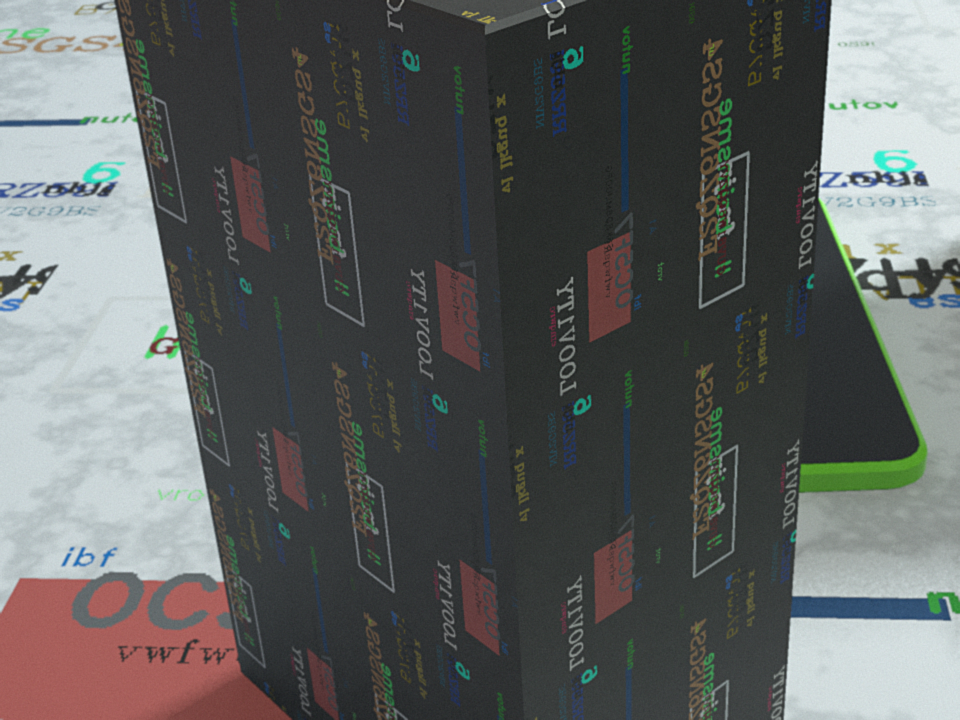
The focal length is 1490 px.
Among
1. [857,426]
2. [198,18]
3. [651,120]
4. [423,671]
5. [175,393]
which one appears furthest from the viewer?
[175,393]

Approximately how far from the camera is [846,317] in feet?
1.356

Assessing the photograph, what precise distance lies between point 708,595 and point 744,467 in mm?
23

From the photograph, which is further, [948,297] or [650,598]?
[948,297]

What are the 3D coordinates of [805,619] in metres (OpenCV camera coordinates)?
(0.070, 0.056, 0.321)

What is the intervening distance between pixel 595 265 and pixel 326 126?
1.65 inches

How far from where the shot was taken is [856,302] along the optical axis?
420 mm

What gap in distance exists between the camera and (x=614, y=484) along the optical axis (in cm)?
21.8

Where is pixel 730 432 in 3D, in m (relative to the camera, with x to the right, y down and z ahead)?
(0.039, 0.011, 0.234)

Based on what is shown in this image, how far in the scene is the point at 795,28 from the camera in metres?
0.207

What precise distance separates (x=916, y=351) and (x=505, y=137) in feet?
0.862

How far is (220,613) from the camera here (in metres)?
0.333

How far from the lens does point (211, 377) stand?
26.8 cm

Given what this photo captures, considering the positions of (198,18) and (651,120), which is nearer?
(651,120)

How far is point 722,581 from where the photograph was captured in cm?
24.9

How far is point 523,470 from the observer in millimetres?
203

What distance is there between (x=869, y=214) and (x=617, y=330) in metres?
0.303

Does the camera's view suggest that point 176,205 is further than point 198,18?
Yes

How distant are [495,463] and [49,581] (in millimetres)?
180

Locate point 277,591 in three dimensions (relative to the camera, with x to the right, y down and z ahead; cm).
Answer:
(-3.8, 4.4, 28.2)

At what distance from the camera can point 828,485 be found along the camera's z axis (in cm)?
35.6

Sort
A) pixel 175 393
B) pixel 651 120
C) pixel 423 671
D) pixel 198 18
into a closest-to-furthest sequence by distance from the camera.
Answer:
1. pixel 651 120
2. pixel 198 18
3. pixel 423 671
4. pixel 175 393

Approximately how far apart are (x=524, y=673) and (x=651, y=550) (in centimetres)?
2.8
